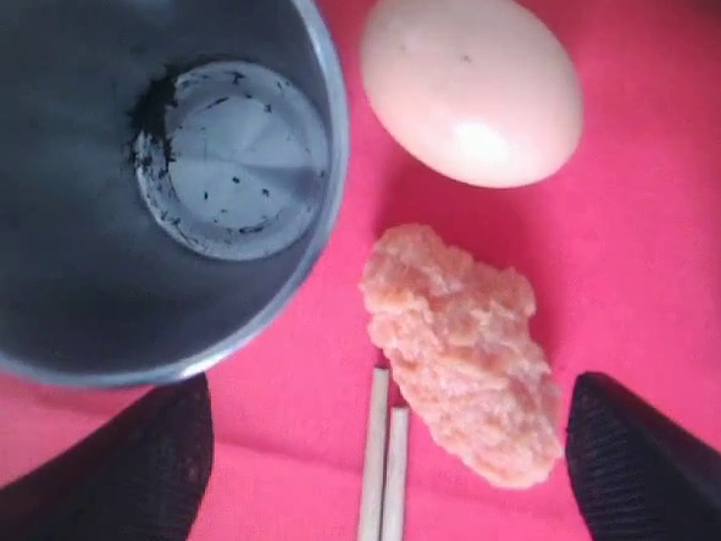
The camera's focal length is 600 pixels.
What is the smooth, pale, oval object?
An egg
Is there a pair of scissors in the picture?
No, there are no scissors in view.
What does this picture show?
It shows a dark round container, a pale egg, a bumpy orange nugget-like item and two thin sticks on a bright pink-red surface, with dark gripper fingers at the lower corners.
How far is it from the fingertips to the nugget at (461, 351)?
About 3.2 cm.
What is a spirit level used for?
It is used to check whether a surface is perfectly horizontal or vertical.
